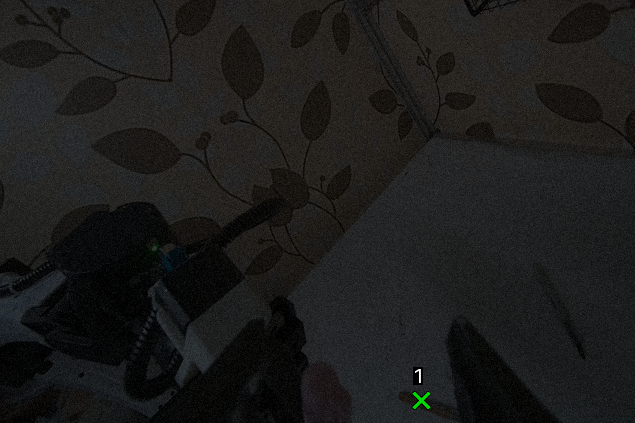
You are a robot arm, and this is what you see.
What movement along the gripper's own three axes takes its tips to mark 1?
About 9.2 centimeters to the right, 34.9 centimeters down and 15.7 centimeters forward.
